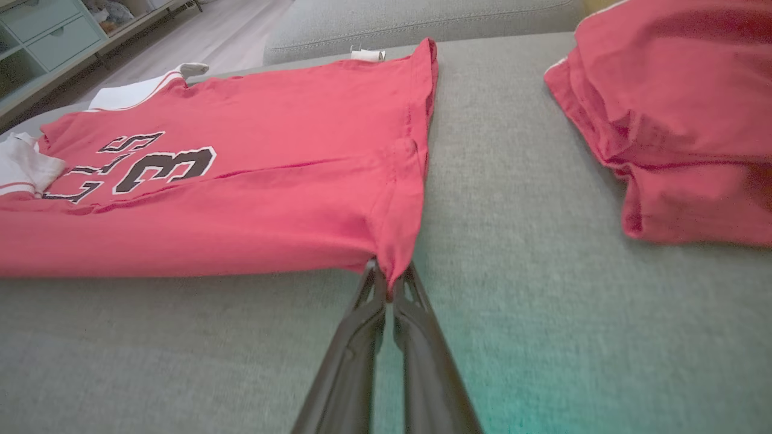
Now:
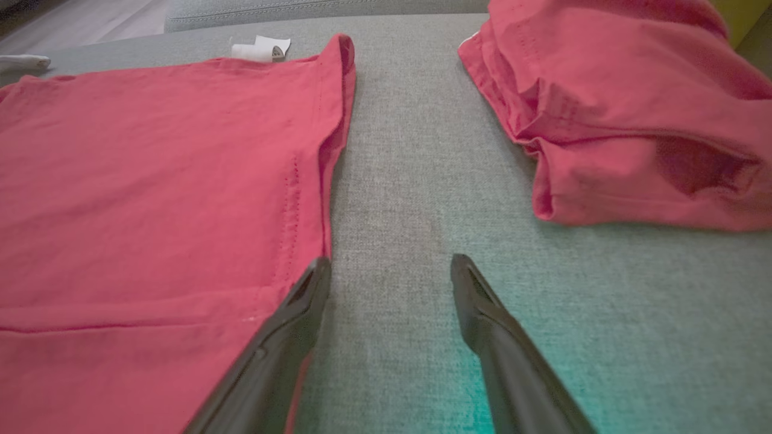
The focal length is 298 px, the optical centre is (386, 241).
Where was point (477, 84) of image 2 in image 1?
[564, 108]
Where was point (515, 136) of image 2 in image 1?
[605, 160]
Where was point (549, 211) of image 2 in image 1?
[638, 229]
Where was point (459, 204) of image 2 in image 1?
[550, 220]
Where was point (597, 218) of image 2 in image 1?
[686, 237]
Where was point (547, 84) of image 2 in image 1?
[637, 115]
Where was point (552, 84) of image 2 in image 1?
[643, 115]
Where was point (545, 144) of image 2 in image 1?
[635, 169]
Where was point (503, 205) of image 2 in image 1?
[592, 222]
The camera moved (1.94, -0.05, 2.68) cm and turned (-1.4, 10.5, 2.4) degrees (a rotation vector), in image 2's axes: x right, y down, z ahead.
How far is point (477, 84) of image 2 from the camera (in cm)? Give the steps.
Match in image 1: (564, 108)
Lens distortion: small
Without the rotation = (564, 108) rotated by (1.4, -10.5, -2.4) degrees = (493, 105)
Parallax in y = 105 - 84 = 21 px
Pixels from centre = 105 - 241 = -136 px
Depth = (focal length × move down - pixels from centre × move ahead) / parallax = (298 × (-0.05) - (-136) × 2.68) / 21 = (-14.9 - (-364.48)) / 21 = 349.58 / 21 = 16.6 cm
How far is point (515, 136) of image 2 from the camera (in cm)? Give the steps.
Match in image 1: (605, 160)
Lens distortion: small
Without the rotation = (605, 160) rotated by (1.4, -10.5, -2.4) degrees = (528, 154)
Parallax in y = 154 - 136 = 18 px
Pixels from centre = 154 - 241 = -87 px
Depth = (focal length × move down - pixels from centre × move ahead) / parallax = (298 × (-0.05) - (-87) × 2.68) / 18 = (-14.9 - (-233.16)) / 18 = 218.26 / 18 = 12.1 cm
